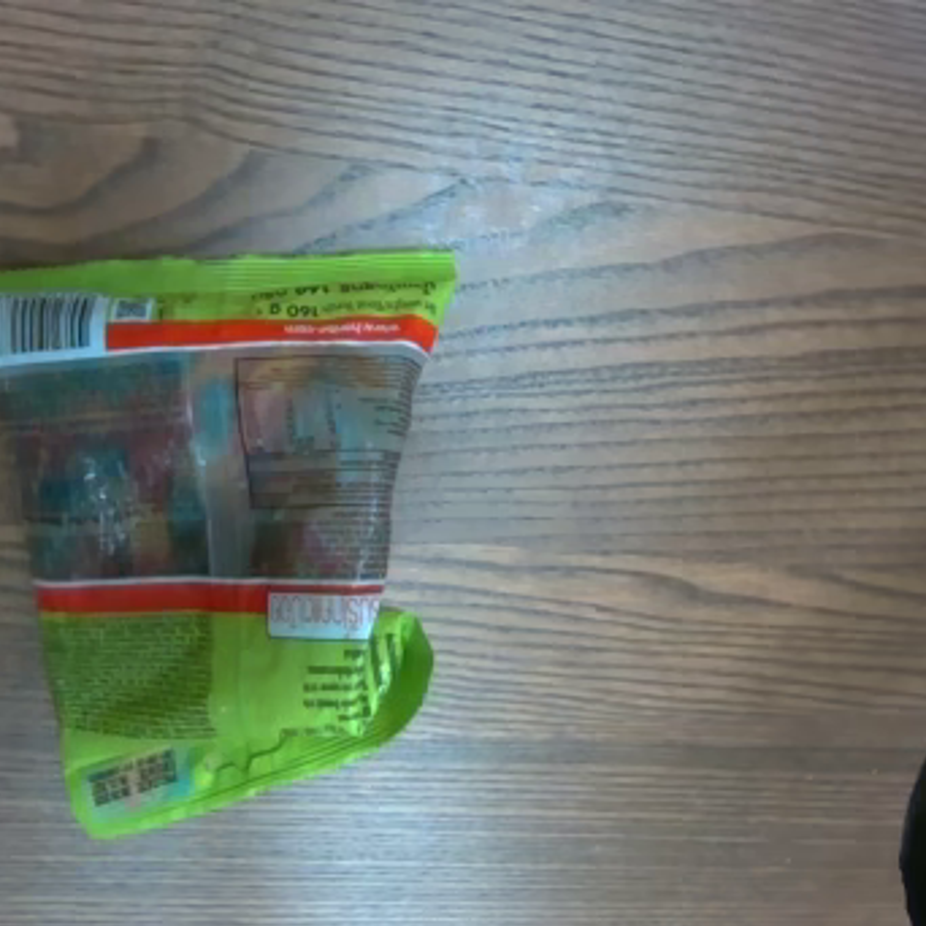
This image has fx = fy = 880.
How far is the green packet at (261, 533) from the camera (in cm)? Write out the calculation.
Actual size ≈ 15.3 cm
Edges: (201, 261), (314, 771)
Size in the image = √((314 - 201)² + (771 - 261)²) = 522 px
Distance = focal length · actual size / size in the image = 880 · 15.3 / 522 = 25.8 cm
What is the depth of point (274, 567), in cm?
24.2
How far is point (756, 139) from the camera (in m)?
0.288
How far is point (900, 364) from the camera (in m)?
0.314
